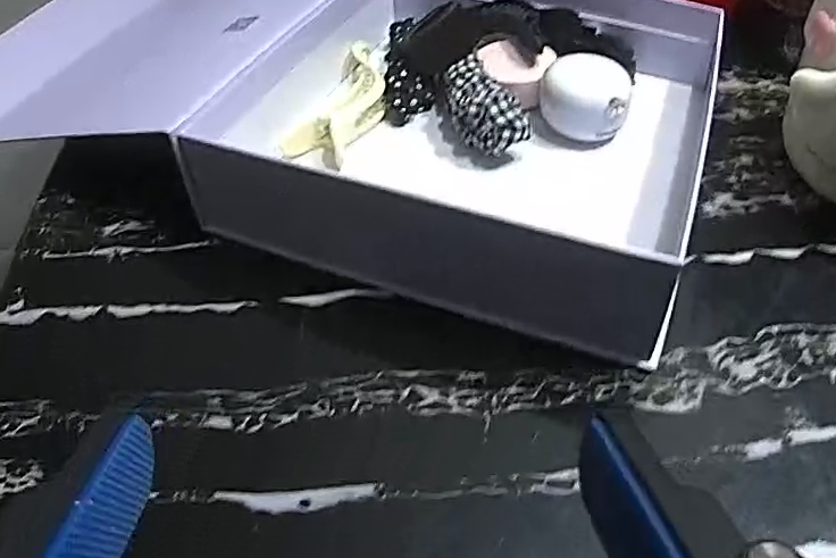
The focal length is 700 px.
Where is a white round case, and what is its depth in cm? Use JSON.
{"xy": [582, 97], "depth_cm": 34.3}
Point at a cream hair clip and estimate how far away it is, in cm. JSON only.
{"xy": [329, 117], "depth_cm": 36.7}
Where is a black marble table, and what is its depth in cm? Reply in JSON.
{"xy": [392, 441], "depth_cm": 25.2}
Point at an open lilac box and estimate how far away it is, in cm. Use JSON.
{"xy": [449, 236], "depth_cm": 26.6}
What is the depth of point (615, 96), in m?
0.340
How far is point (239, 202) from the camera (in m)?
0.318
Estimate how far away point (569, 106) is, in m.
0.348
